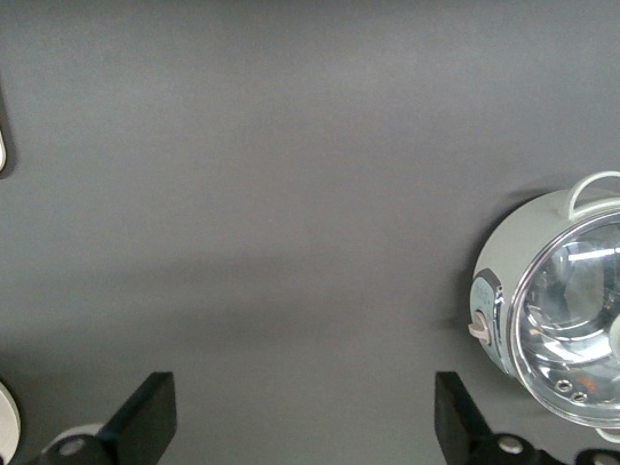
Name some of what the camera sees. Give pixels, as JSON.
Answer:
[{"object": "glass-lidded pot", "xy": [597, 309]}]

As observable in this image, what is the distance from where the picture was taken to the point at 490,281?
1.585 ft

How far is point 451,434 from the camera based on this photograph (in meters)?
0.126

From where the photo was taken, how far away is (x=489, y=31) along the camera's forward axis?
0.501 meters

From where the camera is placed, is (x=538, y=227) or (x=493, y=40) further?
(x=493, y=40)

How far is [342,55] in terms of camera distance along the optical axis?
515 millimetres

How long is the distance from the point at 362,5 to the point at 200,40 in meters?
0.191

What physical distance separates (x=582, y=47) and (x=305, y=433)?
61.6 centimetres

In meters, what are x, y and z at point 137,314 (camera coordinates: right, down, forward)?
(-0.232, 0.111, 0.605)

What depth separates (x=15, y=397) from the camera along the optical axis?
643 mm

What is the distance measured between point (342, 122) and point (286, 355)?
12.57 inches

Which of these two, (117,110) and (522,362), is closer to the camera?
(522,362)

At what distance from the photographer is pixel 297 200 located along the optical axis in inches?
21.96

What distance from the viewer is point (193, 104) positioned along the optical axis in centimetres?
53.6

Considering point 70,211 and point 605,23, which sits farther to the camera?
point 70,211

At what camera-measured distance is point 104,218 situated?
1.886 feet

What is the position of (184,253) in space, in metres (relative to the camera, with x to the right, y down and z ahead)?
(-0.162, 0.027, 0.581)

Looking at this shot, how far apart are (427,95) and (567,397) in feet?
1.201
